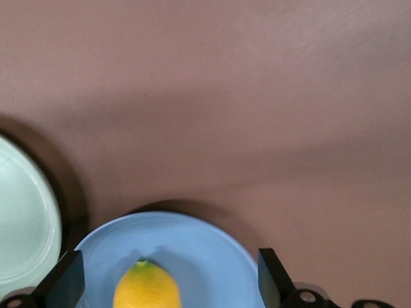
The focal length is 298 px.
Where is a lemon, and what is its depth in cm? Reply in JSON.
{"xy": [148, 296], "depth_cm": 25.1}
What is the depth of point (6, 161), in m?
0.271
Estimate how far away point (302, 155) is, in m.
0.260
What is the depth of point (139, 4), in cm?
24.2
